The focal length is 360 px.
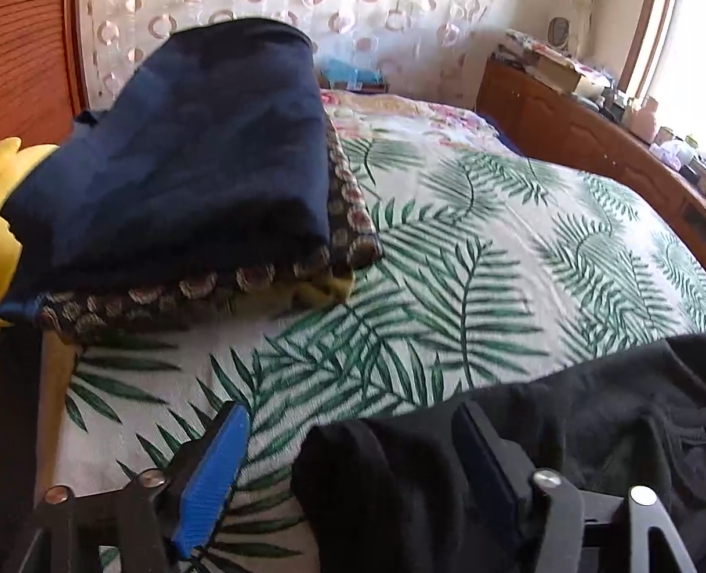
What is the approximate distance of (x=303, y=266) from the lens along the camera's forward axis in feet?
0.485

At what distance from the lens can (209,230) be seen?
134 mm

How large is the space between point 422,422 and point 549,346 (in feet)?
0.345

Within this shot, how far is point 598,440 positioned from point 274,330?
17.3 cm

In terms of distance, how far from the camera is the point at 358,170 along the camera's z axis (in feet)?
0.948

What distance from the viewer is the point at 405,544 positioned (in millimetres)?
91

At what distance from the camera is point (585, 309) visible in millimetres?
212

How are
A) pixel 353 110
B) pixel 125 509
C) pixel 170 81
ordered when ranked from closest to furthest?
pixel 125 509
pixel 170 81
pixel 353 110

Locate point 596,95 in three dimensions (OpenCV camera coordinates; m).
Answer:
(1.200, -0.987, 1.295)

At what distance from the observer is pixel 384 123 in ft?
3.561

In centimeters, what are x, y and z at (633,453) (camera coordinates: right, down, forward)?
(14.8, 8.3, 13.0)

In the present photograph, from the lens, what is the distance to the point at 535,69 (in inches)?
57.79

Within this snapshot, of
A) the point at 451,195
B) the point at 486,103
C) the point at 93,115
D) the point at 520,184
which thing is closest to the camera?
the point at 93,115

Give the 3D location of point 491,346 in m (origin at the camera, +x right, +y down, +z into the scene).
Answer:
(0.073, 0.031, 0.179)

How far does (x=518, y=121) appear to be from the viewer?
1.648 meters

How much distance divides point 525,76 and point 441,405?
202.5 cm

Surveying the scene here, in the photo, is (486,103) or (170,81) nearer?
(170,81)

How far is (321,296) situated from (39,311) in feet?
0.450

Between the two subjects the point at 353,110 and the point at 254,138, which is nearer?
the point at 254,138

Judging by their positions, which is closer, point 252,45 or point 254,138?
point 254,138

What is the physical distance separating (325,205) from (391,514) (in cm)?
12.0

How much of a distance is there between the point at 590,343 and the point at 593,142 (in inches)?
60.82

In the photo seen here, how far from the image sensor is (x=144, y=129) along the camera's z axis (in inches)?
7.16
